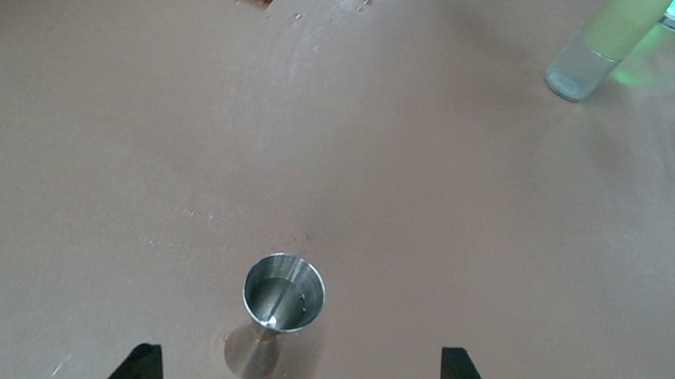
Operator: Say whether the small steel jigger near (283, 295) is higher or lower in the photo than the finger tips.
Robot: Higher.
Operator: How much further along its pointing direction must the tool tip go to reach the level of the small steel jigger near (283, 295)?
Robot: 12.0cm.
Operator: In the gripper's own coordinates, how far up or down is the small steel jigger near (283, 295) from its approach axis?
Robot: Down 2.0cm.
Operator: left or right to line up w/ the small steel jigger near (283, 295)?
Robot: Left.
